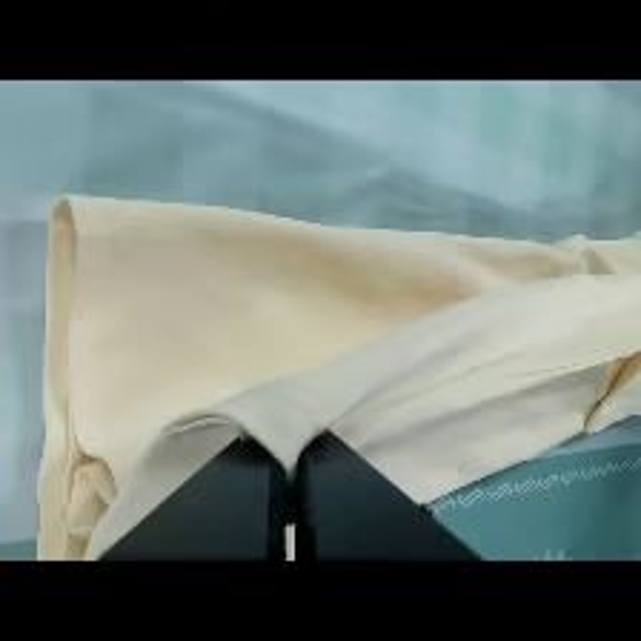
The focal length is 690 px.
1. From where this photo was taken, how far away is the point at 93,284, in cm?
25.2 cm
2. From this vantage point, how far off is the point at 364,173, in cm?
34.4 cm
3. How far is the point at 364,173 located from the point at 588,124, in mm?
239 mm
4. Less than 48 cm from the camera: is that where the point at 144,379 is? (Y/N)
Y
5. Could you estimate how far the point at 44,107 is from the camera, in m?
0.237 m
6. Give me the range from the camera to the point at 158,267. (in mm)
265 mm
